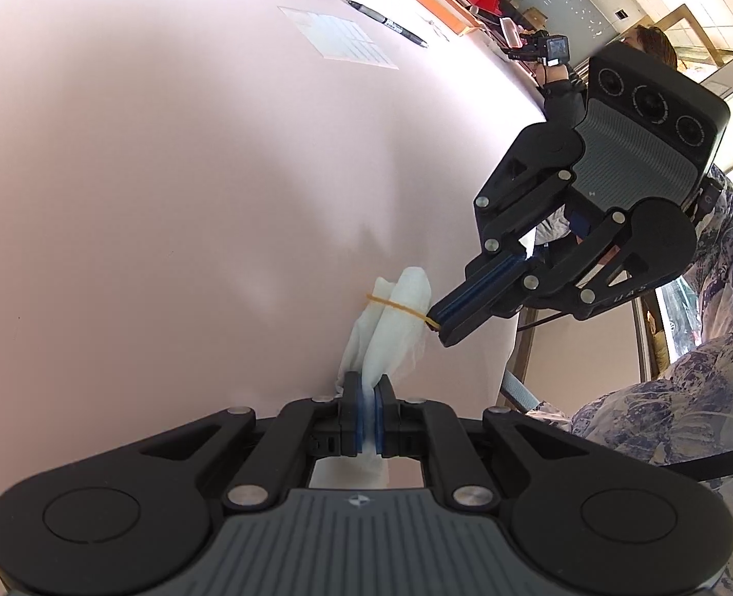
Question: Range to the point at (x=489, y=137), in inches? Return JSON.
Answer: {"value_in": 17.4}

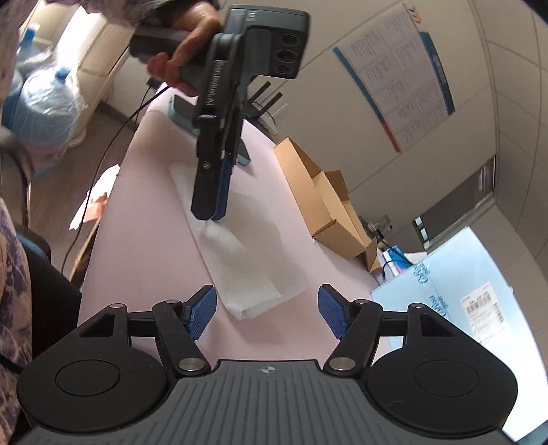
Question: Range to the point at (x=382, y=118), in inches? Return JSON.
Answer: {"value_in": 68.0}

